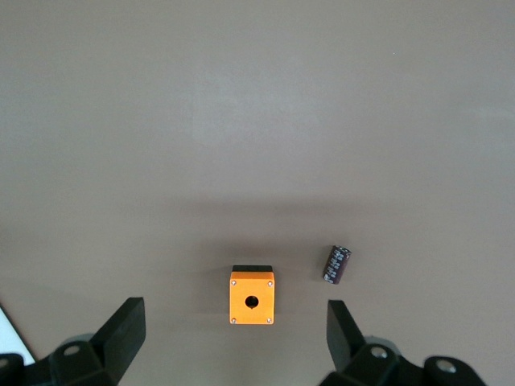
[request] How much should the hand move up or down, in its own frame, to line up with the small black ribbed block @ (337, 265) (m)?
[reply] Down by 0.106 m.
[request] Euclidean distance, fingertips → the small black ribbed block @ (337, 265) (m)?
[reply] Roughly 0.404 m.
